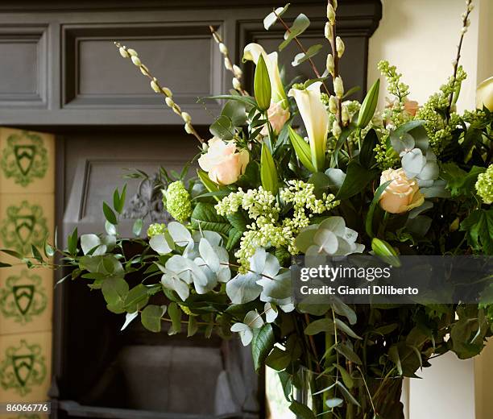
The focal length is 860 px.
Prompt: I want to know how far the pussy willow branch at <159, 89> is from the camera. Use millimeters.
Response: 1402 mm

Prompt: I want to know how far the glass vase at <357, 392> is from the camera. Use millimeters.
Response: 1275 mm

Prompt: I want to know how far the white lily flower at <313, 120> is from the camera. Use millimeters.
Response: 1212 mm

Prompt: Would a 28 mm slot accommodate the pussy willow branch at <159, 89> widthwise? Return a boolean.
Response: True

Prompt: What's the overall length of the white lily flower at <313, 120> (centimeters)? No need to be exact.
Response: 12 cm

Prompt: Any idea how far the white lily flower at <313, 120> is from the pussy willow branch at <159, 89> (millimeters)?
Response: 311 mm

